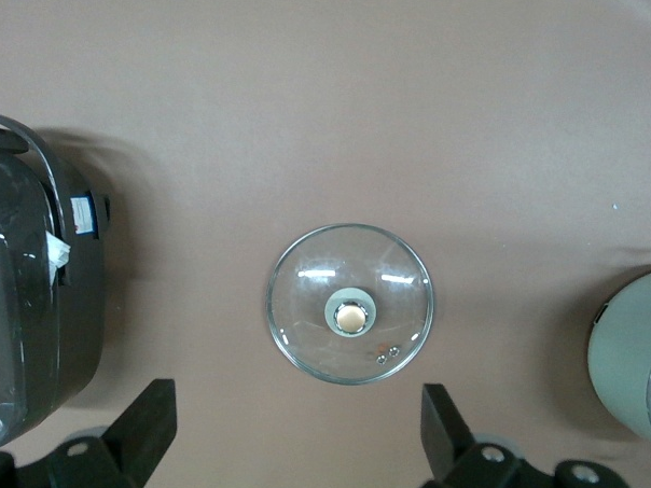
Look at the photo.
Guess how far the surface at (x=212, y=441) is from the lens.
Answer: approximately 641 mm
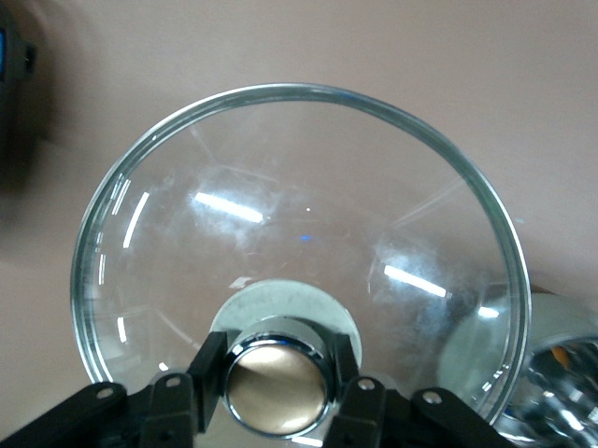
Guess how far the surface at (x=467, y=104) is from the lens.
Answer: approximately 477 mm
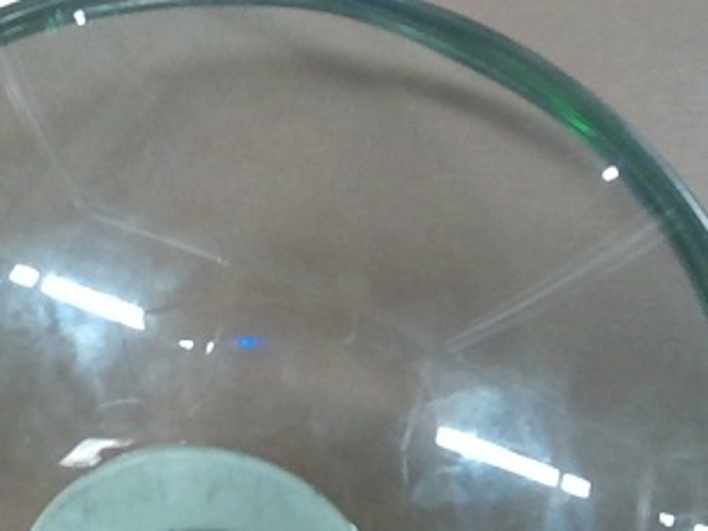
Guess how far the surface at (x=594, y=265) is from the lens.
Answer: approximately 245 mm
